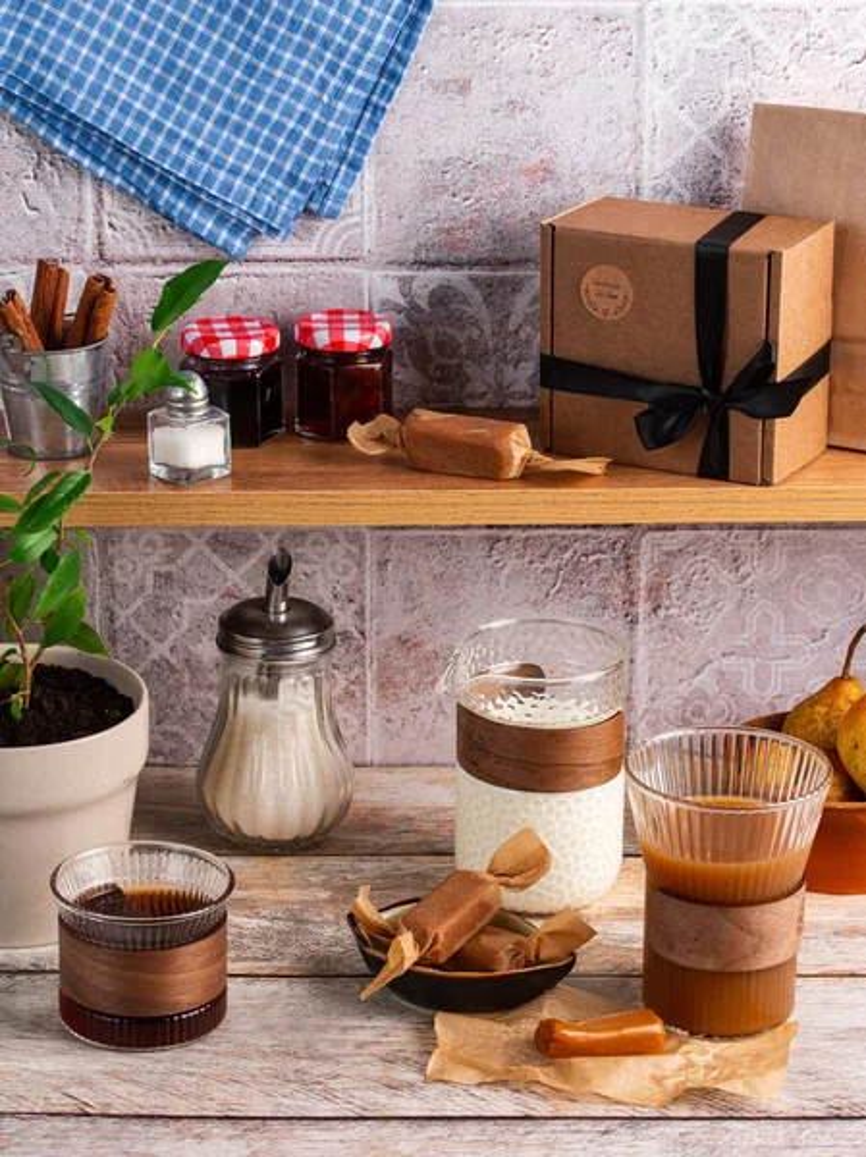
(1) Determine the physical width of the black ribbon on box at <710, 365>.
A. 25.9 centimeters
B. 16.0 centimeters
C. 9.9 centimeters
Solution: C. 9.9 centimeters
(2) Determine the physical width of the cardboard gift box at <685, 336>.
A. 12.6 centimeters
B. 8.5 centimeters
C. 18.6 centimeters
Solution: A. 12.6 centimeters
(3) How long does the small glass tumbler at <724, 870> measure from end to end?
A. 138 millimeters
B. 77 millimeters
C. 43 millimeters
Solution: A. 138 millimeters
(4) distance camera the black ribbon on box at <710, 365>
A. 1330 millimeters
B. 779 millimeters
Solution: A. 1330 millimeters
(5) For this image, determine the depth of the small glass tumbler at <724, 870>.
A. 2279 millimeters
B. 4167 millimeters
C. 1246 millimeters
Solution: C. 1246 millimeters
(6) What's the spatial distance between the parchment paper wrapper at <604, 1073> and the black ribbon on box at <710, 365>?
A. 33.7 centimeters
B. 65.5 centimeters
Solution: A. 33.7 centimeters
